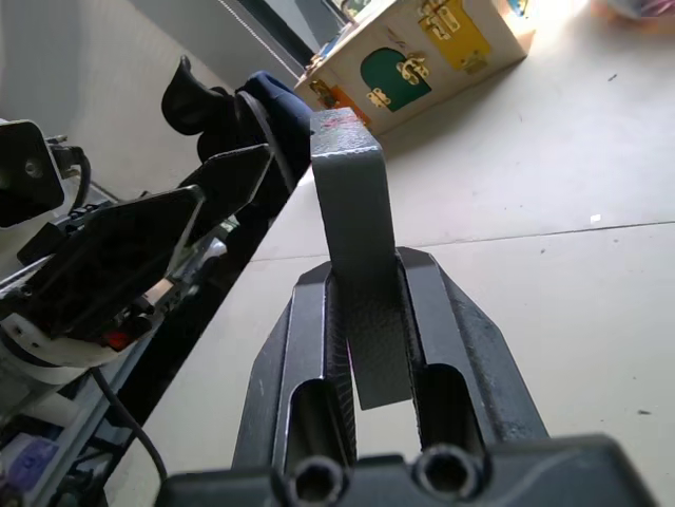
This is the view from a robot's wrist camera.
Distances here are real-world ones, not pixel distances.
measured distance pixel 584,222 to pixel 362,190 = 0.23m.
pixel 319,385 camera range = 0.06m.
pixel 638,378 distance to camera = 0.18m.
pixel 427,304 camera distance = 0.07m.
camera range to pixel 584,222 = 0.26m.
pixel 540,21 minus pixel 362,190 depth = 0.40m.
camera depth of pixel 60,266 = 0.16m.
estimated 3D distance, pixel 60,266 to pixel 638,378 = 0.25m.
